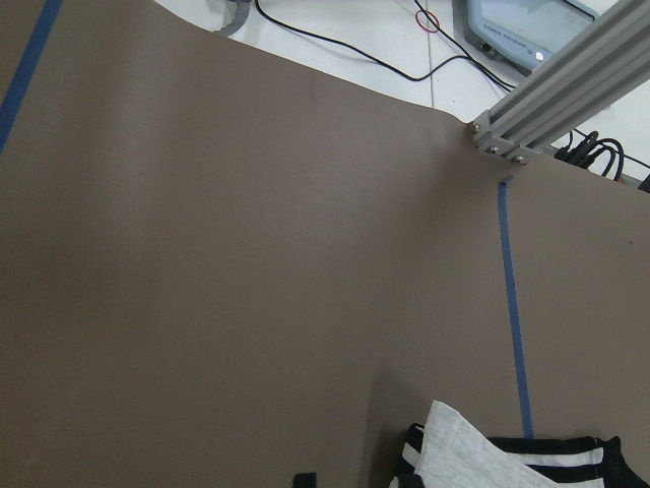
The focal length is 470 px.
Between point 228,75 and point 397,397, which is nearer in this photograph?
point 397,397

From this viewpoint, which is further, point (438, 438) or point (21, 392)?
point (438, 438)

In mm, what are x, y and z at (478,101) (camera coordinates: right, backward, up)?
(216, -667, 206)

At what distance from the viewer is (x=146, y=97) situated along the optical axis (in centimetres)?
33.6

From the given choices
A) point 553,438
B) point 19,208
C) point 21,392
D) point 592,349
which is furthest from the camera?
point 592,349

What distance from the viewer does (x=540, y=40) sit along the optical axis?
2.480ft

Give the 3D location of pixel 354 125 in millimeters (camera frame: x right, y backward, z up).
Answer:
(25, -410, 105)

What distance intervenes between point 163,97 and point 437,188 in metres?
0.238

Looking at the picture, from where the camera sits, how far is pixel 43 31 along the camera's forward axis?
1.057 ft

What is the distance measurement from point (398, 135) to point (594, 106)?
0.164m

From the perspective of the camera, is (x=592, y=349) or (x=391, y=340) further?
(x=592, y=349)

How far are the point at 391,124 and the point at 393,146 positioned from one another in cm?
2.4

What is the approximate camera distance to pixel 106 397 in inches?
10.17

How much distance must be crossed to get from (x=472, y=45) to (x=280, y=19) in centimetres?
31.3

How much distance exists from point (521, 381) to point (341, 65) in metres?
0.414

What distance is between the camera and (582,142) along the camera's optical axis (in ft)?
2.044

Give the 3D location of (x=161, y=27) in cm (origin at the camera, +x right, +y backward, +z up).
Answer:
(-12.6, -36.4, 16.9)

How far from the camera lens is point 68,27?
33.1 centimetres

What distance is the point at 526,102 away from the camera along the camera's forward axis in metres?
0.403

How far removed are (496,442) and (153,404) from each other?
0.798ft

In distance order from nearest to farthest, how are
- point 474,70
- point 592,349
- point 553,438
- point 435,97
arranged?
point 553,438 → point 592,349 → point 435,97 → point 474,70

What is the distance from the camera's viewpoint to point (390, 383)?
33.0 cm

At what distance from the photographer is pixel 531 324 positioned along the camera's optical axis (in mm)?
407
